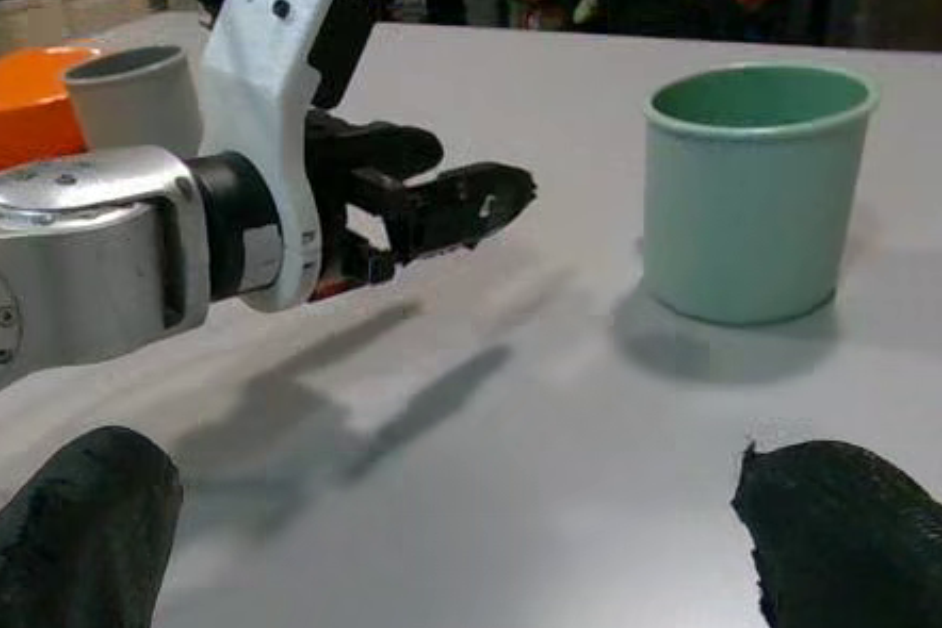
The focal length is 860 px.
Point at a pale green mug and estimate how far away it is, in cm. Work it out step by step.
Position in the image: (755, 145)
Edge pixels: (647, 191), (854, 195)
Span in pixels = sqrt((854 - 647)**2 + (195 - 191)**2) = 207 px
Physical span ~ 7.1 cm
Depth = focal length * physical span / span in pixels = 860 * 7.1 / 207 = 29.5 cm
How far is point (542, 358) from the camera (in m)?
0.318
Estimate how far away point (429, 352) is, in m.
0.333
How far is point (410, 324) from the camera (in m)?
0.354
